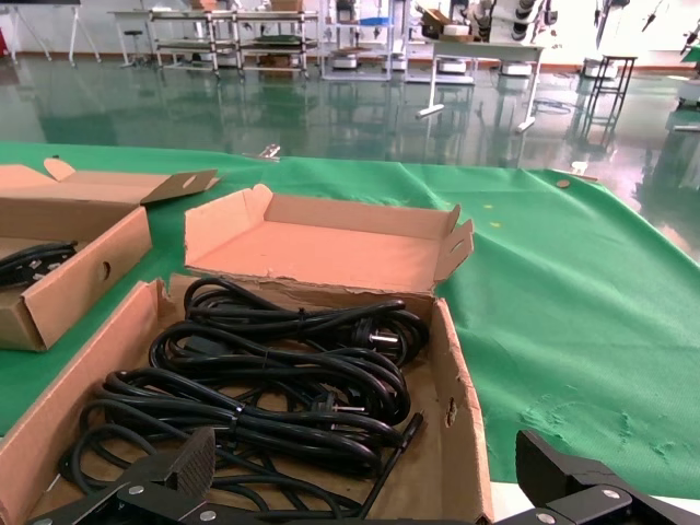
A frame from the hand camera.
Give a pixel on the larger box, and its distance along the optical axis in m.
(466, 436), 0.230 m

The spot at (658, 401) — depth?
0.311 m

